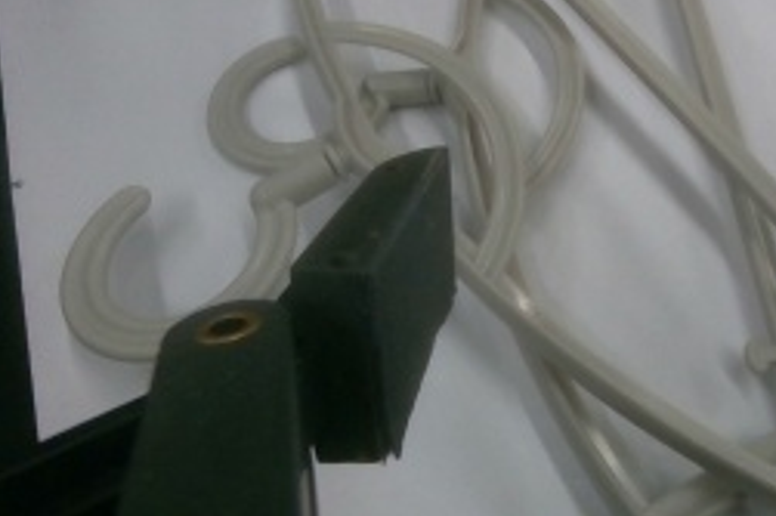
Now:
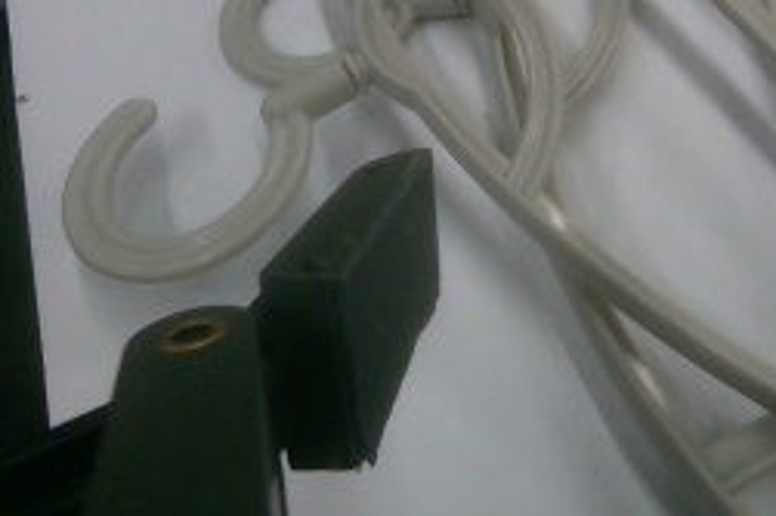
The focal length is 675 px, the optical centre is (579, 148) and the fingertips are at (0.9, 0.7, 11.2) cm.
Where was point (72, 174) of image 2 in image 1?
[69, 259]
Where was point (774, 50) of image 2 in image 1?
[714, 145]
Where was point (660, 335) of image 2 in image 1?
[611, 403]
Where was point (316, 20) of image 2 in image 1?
[299, 108]
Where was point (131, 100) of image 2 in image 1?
[126, 188]
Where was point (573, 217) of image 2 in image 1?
[535, 297]
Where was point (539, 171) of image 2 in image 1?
[503, 254]
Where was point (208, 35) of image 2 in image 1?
[197, 124]
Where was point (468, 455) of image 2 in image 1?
out of view
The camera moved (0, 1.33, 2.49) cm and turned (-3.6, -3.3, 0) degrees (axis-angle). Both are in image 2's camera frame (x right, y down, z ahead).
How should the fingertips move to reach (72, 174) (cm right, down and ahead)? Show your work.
Match in image 1: (69, 259)
Lens distortion: small
With the camera's turn undone = (69, 259) rotated by (3.6, 3.3, 0) degrees = (131, 212)
Parallax in x = 131 − 72 = 59 px
Pixels from centre = 131 − 579 = -448 px
Depth = (focal length × move right − pixels from centre × move ahead) / parallax = (675 × 0 − (-448) × 2.49) / 59 = (0 − (-1115.52)) / 59 = 1115.52 / 59 = 18.9 cm
Right of the camera = (x − centre x) × depth / focal length = (72 − 579) × 18.9 / 675 = -14.2 cm
Down from the camera = (y − centre y) × depth / focal length = (174 − 148) × 18.9 / 675 = 0.7 cm
From the fingertips = (right, down, depth) − fingertips = (-14.2, 0.7, 18.9) − (0.9, 0.7, 11.2) = (-15.1, 0.0, 7.7) cm
If I closed now, would that point be between the fingertips? no
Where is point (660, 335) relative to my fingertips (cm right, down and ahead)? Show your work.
Match in image 1: (611, 403)
Lens distortion: small
With the camera's turn undone = (611, 403) rotated by (3.6, 3.3, 0) degrees = (649, 357)
Parallax in y = 357 − 335 = 22 px
Pixels from centre = 357 − 148 = 209 px
Depth = (focal length × move down − pixels from centre × move ahead) / parallax = (675 × 1.33 − 209 × 2.49) / 22 = (897.75 − 520.41) / 22 = 377.34 / 22 = 17.2 cm
Right of the camera = (x − centre x) × depth / focal length = (660 − 579) × 17.2 / 675 = 2.1 cm
Down from the camera = (y − centre y) × depth / focal length = (335 − 148) × 17.2 / 675 = 4.8 cm
From the fingertips = (right, down, depth) − fingertips = (2.1, 4.8, 17.2) − (0.9, 0.7, 11.2) = (1.2, 4.1, 6.0) cm
If I closed now, would that point be between the fingertips? no
